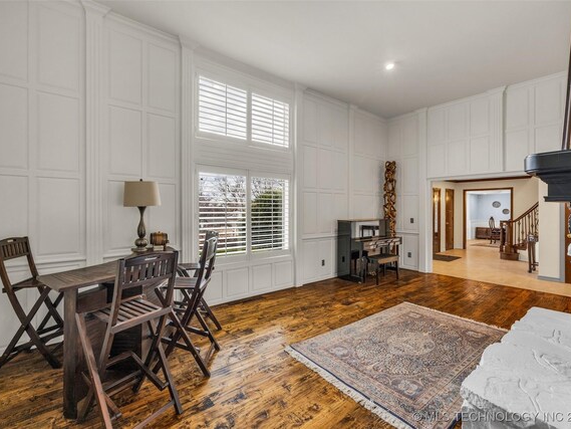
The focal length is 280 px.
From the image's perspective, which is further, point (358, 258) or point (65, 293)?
point (358, 258)

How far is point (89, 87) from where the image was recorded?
2.90 meters

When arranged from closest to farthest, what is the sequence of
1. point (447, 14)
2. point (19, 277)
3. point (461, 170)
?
point (19, 277) → point (447, 14) → point (461, 170)

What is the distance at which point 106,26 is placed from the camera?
3.02 metres

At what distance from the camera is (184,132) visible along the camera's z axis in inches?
140

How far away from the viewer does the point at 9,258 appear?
229cm

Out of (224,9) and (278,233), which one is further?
(278,233)

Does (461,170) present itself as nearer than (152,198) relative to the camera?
No

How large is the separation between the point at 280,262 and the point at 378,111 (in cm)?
402

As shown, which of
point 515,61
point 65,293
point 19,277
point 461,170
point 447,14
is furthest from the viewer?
point 461,170

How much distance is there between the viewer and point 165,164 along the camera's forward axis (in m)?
3.45

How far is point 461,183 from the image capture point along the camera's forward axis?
954cm

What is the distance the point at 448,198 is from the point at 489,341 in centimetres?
751

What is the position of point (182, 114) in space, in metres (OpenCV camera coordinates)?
(-1.34, -1.29, 3.55)

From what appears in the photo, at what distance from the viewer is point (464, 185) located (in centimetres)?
949

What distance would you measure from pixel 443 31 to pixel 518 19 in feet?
2.46

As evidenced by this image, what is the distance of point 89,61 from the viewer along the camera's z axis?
2.90 m

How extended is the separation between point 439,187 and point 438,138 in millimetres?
3560

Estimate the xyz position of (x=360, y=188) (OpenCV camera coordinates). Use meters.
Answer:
(1.61, -0.57, 6.10)

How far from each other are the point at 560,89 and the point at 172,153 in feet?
19.7

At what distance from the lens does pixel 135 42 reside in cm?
322

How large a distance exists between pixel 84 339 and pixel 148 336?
2.28 ft

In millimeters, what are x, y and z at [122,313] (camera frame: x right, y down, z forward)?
(-1125, 685, 1885)
